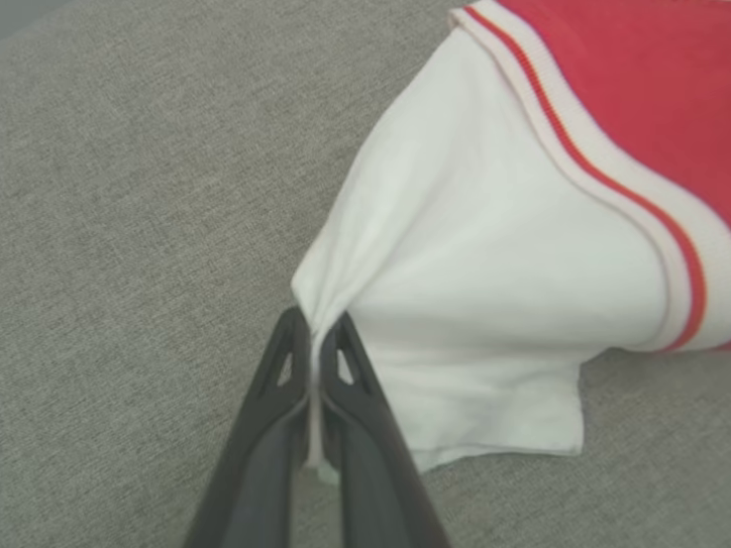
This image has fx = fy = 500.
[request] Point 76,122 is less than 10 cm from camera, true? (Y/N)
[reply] N
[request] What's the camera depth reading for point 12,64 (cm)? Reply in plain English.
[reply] I'd estimate 21.3 cm.
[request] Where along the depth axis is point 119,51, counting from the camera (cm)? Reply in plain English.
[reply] The camera is 21.0 cm from point 119,51.
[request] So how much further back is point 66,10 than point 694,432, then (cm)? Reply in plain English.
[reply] Looks like 6.4 cm.
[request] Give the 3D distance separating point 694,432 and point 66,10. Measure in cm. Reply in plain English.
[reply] Roughly 31.4 cm in a straight line.
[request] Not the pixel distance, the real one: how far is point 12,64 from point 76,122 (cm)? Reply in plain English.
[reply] Roughly 6.0 cm in a straight line.
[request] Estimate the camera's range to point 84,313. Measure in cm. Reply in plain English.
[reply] That's 16.5 cm.
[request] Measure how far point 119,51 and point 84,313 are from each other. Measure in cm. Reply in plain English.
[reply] Roughly 12.3 cm.
